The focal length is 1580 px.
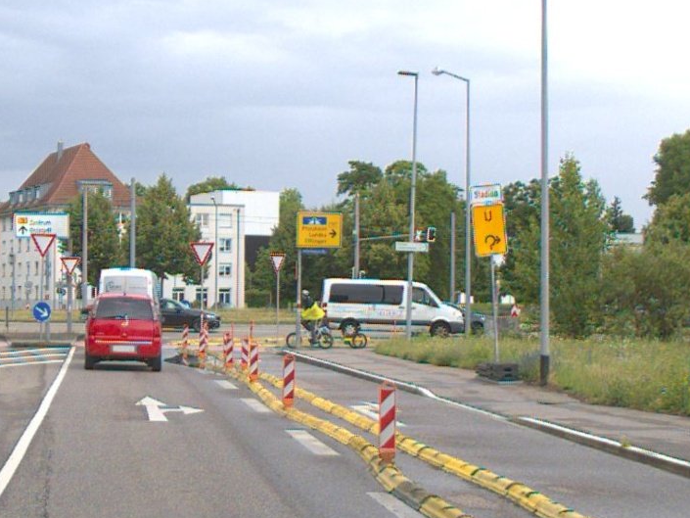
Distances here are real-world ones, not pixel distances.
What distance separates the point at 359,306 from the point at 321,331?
1140cm

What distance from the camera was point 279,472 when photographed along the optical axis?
46.0 ft

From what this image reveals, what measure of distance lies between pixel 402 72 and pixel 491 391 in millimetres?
23114

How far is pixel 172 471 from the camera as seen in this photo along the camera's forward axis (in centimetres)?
1374

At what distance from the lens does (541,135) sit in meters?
28.4

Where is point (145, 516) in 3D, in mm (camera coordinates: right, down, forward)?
(-1378, 1704, 10860)

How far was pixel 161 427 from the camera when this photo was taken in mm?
18422

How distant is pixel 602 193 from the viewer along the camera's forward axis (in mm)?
54242

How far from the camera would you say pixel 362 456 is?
15627 millimetres

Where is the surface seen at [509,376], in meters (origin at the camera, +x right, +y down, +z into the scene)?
(2.95, 2.05, 29.31)

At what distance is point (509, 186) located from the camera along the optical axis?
3014 centimetres

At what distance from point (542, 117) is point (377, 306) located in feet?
123

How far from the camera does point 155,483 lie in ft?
42.3

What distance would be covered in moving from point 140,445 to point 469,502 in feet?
15.7

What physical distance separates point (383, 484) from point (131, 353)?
20.4 metres

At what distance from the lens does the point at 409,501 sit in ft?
40.5

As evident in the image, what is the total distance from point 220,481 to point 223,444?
350 centimetres

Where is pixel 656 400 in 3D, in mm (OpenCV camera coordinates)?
(4320, 1889, 22885)
